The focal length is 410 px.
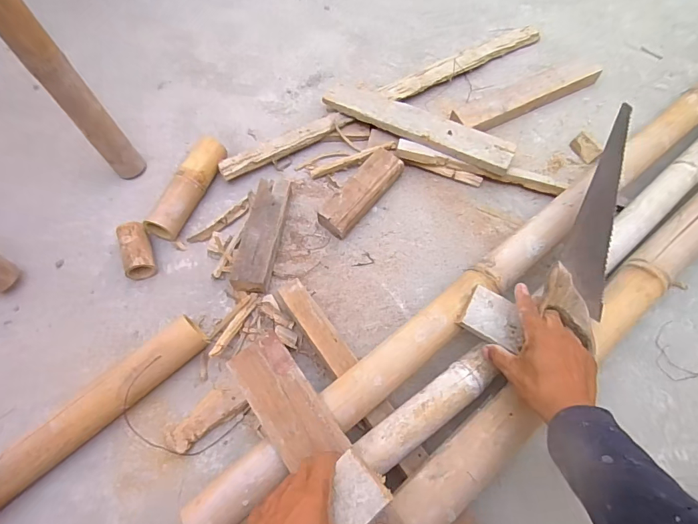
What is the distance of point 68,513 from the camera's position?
59.5 centimetres

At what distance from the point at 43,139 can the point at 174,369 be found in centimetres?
61.7

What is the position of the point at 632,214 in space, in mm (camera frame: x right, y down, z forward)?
(474, -79, 689)

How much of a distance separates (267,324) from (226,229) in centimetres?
21.0

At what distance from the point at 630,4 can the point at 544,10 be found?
22.5 centimetres

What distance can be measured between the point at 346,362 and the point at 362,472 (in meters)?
0.21

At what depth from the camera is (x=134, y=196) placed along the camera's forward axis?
0.82 m

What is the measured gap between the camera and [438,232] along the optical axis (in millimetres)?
778

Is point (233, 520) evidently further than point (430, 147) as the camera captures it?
No

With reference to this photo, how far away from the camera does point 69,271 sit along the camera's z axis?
761 millimetres

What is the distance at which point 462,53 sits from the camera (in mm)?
944

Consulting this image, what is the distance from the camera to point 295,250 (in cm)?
76.4

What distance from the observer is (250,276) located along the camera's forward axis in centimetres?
69.3

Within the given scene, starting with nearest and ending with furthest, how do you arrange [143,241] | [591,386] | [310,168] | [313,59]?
[591,386], [143,241], [310,168], [313,59]

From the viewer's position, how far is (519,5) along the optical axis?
3.455ft

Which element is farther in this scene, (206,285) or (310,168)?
(310,168)

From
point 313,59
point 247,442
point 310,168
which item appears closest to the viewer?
point 247,442

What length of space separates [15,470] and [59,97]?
554mm

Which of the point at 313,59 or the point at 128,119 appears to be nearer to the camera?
the point at 128,119

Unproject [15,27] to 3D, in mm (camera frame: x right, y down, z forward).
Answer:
(-461, -325, 571)

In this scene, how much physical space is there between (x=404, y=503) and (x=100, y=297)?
0.61m

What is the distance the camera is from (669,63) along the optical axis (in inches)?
37.84

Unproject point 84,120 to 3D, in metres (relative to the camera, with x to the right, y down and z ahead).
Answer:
(-0.449, -0.240, 0.702)
